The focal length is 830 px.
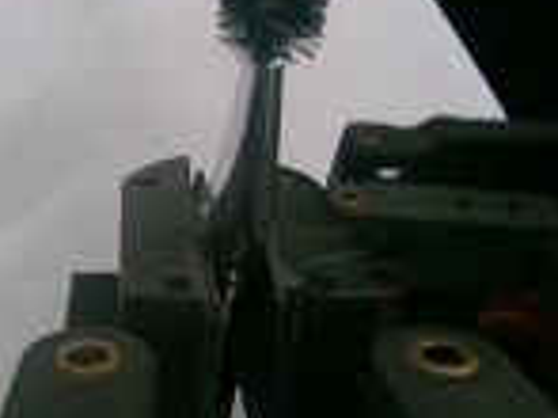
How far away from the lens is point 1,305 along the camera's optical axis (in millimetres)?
204

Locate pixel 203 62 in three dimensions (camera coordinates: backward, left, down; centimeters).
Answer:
(-31.5, 3.0, -5.6)

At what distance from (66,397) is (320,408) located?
0.03 meters

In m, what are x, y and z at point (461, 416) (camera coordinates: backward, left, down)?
(-0.070, -0.014, 0.017)

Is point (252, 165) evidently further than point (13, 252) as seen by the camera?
No

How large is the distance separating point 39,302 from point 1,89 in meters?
0.06

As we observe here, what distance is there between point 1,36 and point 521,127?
0.15 m

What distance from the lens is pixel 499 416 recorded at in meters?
0.07

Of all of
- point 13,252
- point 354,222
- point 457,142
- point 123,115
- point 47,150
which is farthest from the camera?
point 123,115

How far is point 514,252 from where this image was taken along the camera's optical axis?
176mm

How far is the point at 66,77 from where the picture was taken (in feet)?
0.83

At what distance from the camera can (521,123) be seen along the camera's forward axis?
19.6cm

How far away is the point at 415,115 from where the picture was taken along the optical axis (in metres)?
0.44

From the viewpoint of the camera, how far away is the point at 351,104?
39.0cm

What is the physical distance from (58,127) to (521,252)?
13.7 cm

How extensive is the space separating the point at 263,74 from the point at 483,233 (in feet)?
0.32

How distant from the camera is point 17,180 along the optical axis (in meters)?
0.22

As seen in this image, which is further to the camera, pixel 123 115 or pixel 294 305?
pixel 123 115

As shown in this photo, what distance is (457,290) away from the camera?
184 mm

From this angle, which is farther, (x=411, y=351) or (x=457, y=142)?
(x=457, y=142)

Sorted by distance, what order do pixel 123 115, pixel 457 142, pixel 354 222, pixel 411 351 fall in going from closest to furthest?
pixel 411 351, pixel 354 222, pixel 457 142, pixel 123 115

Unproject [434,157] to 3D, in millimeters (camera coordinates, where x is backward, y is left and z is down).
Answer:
(-189, -33, -11)

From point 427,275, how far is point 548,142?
0.134 feet
